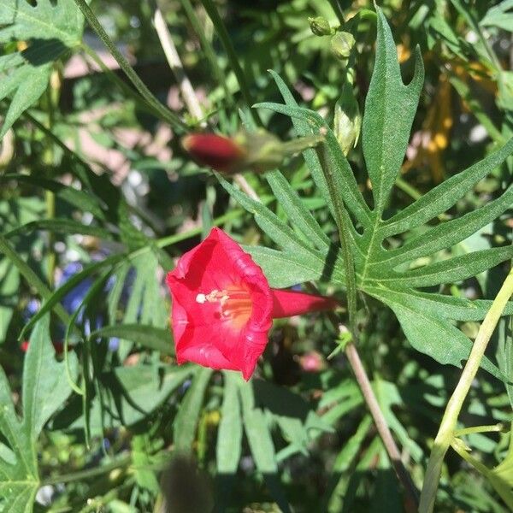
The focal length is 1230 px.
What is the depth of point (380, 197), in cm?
24.6
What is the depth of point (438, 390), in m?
0.329
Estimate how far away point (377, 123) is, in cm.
23.9
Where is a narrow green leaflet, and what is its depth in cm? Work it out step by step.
Location: (387, 114)
Endpoints: (379, 215), (380, 10)
Size in pixels = √((380 − 379)² + (215 − 10)²) = 205 px
Actual size ≈ 4.0 cm
Distance from the camera = focal length × actual size ÷ size in pixels = 1230 × 4.0 ÷ 205 = 24.0 cm
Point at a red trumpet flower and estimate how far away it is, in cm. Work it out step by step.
Location: (228, 305)
Endpoints: (167, 280), (334, 307)
Size in pixels = √((334 − 167)² + (307 − 280)²) = 169 px
Actual size ≈ 3.6 cm
Distance from the camera = focal length × actual size ÷ size in pixels = 1230 × 3.6 ÷ 169 = 26.2 cm
